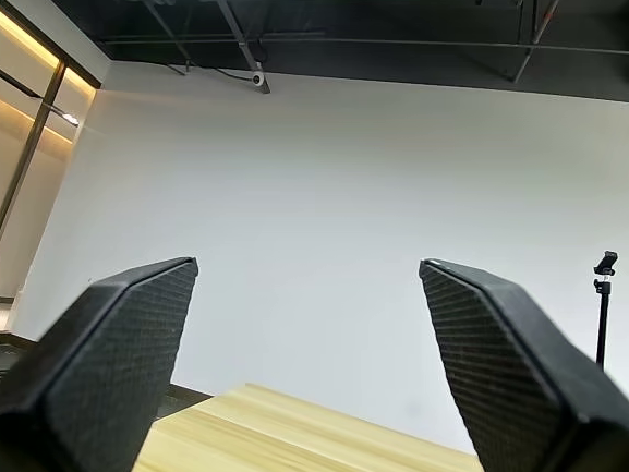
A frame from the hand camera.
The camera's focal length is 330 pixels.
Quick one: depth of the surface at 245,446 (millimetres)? 549 millimetres
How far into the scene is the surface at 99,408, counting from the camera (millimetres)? 55 millimetres
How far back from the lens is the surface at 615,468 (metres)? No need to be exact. 0.04 metres
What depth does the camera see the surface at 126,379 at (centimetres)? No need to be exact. 6 centimetres
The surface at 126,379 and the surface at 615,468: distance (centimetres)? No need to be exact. 8 centimetres
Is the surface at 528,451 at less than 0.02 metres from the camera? no
